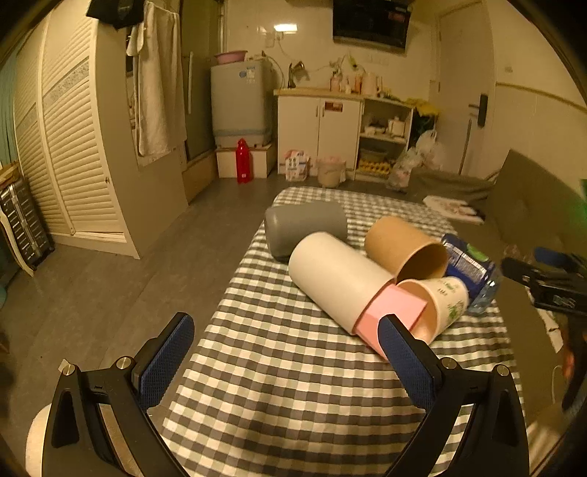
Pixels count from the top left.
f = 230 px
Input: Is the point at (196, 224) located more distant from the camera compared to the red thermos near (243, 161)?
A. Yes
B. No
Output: B. No
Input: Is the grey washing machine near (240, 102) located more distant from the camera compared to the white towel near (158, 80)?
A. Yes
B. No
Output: A. Yes
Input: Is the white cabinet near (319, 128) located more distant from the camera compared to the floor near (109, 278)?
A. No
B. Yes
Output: B. Yes
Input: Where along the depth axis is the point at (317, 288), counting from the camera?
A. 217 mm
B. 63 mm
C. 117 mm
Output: A. 217 mm
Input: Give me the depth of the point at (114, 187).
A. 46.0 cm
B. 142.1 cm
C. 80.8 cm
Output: C. 80.8 cm
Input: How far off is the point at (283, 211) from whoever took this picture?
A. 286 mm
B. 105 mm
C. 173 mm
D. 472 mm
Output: A. 286 mm
